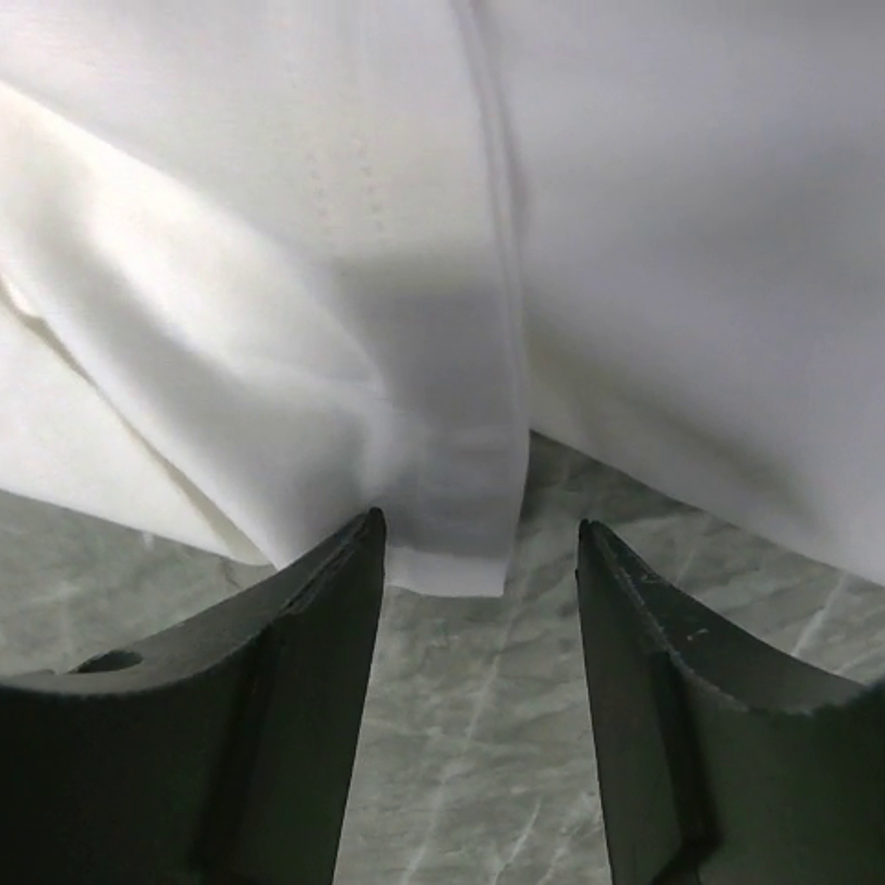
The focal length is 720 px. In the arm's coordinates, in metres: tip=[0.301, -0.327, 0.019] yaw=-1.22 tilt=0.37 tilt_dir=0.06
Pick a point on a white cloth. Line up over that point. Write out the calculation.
White cloth: at (238, 235)
Going straight down, the gripper lands at: (479, 529)
Offset right in the picture ≈ -0.038 m
Offset up in the picture ≈ 0.063 m
Picture right, in the arm's axes = (cos(yaw), sin(yaw)) = (cos(-1.22), sin(-1.22)) = (0.344, -0.939)
Picture up, in the arm's axes = (-sin(yaw), cos(yaw)) = (0.939, 0.344)
Move = offset right × picture right + offset up × picture up = -0.038 × (0.344, -0.939) + 0.063 × (0.939, 0.344) = (0.046, 0.057) m
Goal = tip + move = (0.301, -0.327) + (0.046, 0.057) = (0.347, -0.270) m
Distance to move = √(0.046² + 0.057²) = 0.073 m
Lined up before the move (within 0.02 m)? 0.073 ≥ 0.02, so no
